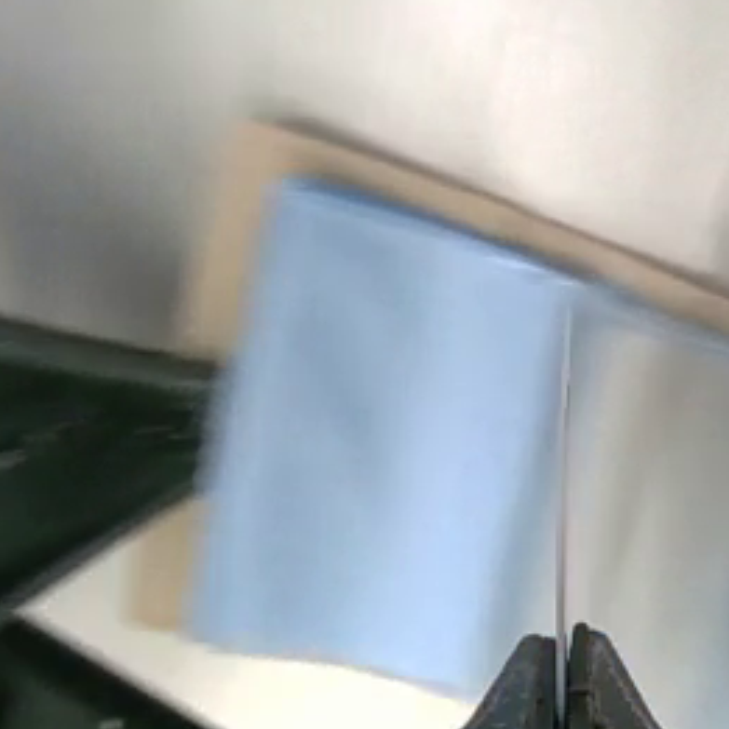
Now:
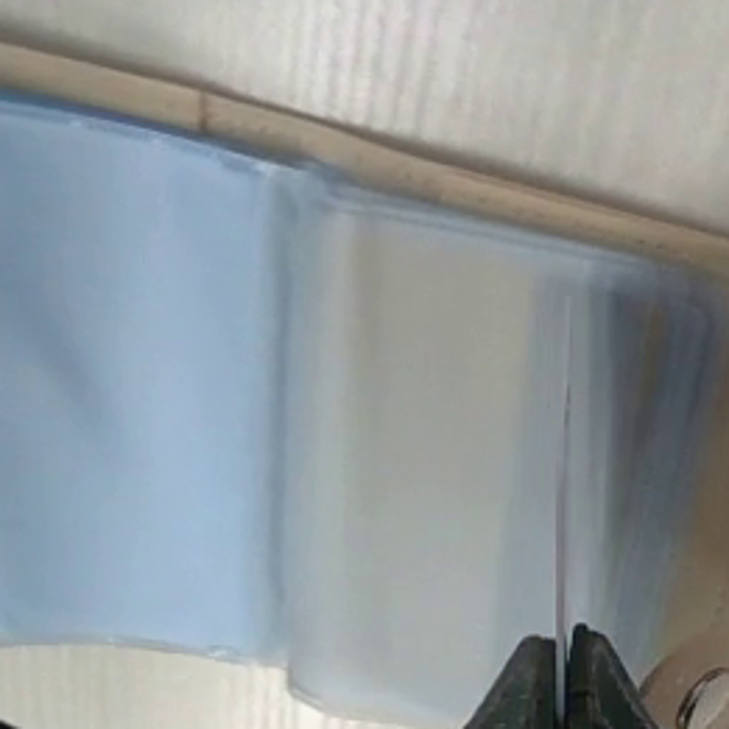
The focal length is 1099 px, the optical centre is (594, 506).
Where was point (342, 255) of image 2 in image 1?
[624, 357]
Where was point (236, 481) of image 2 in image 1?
[490, 538]
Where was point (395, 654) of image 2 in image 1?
hidden
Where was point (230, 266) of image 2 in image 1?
[520, 356]
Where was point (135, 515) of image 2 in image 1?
[394, 558]
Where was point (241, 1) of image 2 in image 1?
[566, 138]
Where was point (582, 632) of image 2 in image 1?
on the gripper
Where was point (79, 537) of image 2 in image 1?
[341, 572]
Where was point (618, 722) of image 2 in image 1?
on the gripper
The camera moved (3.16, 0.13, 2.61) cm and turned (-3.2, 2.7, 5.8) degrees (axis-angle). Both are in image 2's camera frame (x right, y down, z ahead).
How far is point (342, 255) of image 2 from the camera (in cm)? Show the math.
Match in image 1: (624, 357)
Lens distortion: small
Corrected for the turn = (624, 357) rotated by (3.2, -2.7, -5.8) degrees = (554, 294)
Shift in x = 554 − 342 = 212 px
Pixels from centre = 554 − 594 = -40 px
Depth = (focal length × move right − pixels from centre × move ahead) ÷ shift = (1099 × 3.16 − (-40) × 2.61) ÷ 212 = (3472.84 − (-104.4)) ÷ 212 = 3577.24 ÷ 212 = 16.9 cm
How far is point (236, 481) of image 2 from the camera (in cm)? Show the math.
Match in image 1: (490, 538)
Lens distortion: small
Corrected for the turn = (490, 538) rotated by (3.2, -2.7, -5.8) degrees = (438, 490)
Shift in x = 438 − 236 = 202 px
Pixels from centre = 438 − 594 = -156 px
Depth = (focal length × move right − pixels from centre × move ahead) ÷ shift = (1099 × 3.16 − (-156) × 2.61) ÷ 202 = (3472.84 − (-407.16)) ÷ 202 = 3880 ÷ 202 = 19.2 cm
